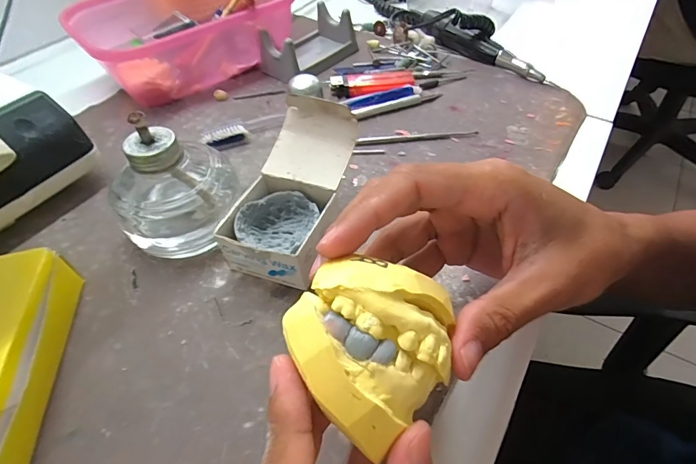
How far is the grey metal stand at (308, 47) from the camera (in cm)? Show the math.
Endpoints: (260, 67), (352, 22)
True span ≈ 10.5 cm
Span in the image = sqrt((352 - 260)^2 + (67 - 22)^2) = 102 px
Focal length ≈ 410 px
Depth = focal length * true span / span in the image = 410 * 10.5 / 102 = 42.2 cm
